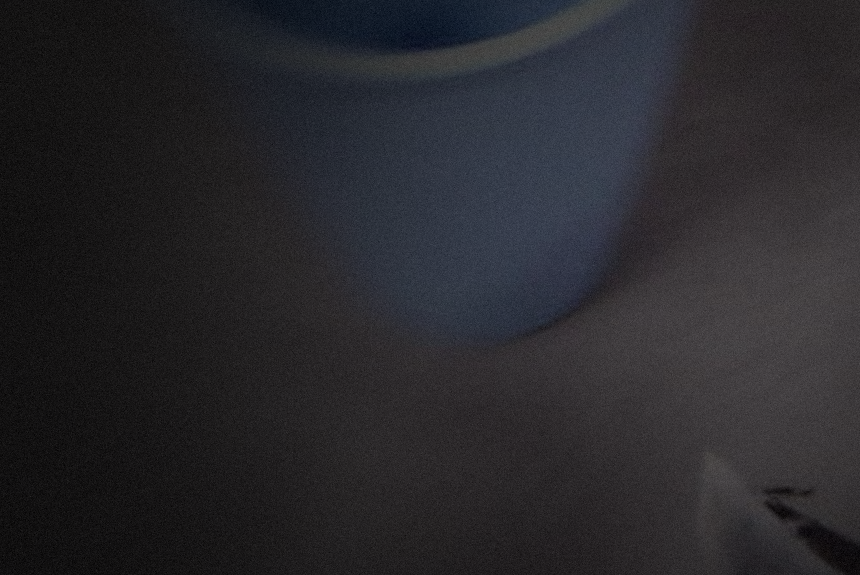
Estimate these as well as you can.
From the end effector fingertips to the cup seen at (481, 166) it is 5.8 cm.
